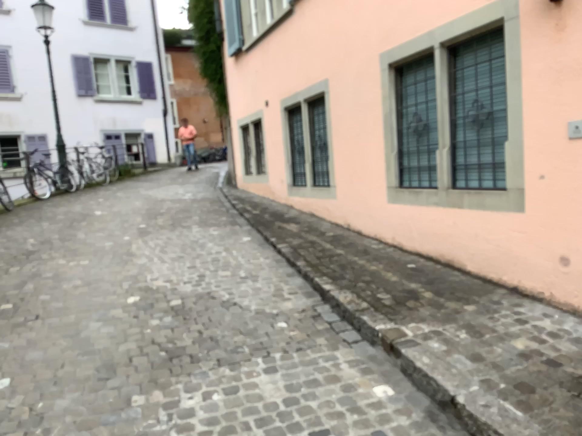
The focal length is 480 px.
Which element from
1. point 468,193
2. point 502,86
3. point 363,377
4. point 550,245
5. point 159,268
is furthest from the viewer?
point 159,268

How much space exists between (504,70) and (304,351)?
227cm

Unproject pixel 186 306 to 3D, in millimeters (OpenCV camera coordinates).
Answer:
(-735, 652, 3506)

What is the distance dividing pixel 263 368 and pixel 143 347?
79 centimetres

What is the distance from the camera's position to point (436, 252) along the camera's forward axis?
13.1ft

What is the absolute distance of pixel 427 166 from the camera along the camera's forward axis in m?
4.09

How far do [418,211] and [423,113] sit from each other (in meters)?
0.85

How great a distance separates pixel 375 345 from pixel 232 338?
0.88 metres

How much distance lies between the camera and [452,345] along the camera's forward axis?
257 cm

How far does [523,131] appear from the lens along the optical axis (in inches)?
120

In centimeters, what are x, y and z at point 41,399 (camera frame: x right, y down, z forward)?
(-122, 90, 237)

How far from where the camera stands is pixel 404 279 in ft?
11.9

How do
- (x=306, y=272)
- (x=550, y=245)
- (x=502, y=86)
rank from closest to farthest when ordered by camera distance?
1. (x=550, y=245)
2. (x=502, y=86)
3. (x=306, y=272)

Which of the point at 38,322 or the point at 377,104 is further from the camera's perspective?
the point at 377,104

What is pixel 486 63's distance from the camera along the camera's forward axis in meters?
3.37

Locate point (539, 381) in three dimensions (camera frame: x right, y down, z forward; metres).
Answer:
(1.15, 0.74, 2.17)

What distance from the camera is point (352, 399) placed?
231 centimetres

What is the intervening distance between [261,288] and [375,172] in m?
1.77

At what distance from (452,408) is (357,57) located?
3.69m

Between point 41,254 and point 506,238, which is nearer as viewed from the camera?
point 506,238

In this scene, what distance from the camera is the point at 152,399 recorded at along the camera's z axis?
7.73ft

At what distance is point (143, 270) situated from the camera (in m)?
4.37

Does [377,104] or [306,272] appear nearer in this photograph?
[306,272]
